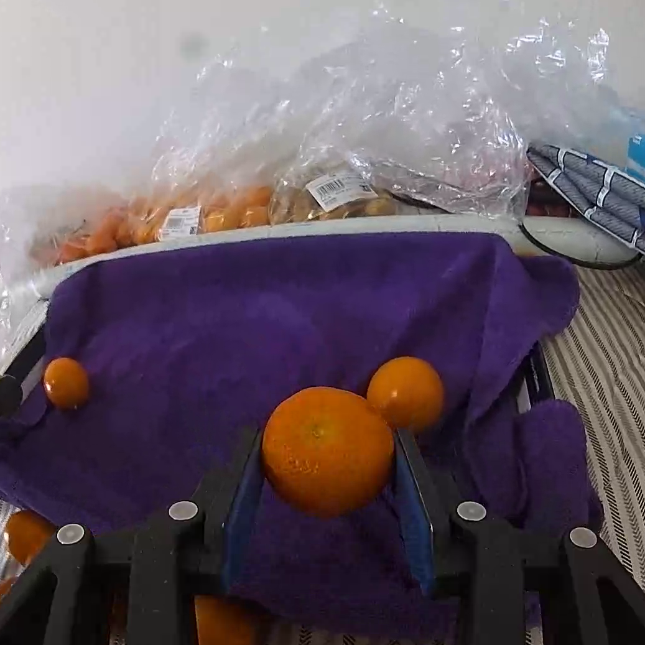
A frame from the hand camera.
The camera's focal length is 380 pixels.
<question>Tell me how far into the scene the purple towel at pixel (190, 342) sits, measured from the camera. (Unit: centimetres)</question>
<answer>The depth is 23.4 cm.</answer>
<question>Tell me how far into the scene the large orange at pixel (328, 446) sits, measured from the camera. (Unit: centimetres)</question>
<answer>The depth is 10.3 cm.</answer>
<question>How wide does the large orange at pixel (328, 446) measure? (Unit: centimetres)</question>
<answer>Around 3.9 cm, I'd say.</answer>
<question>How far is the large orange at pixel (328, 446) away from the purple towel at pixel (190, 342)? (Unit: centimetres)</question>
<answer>16.0 cm</answer>
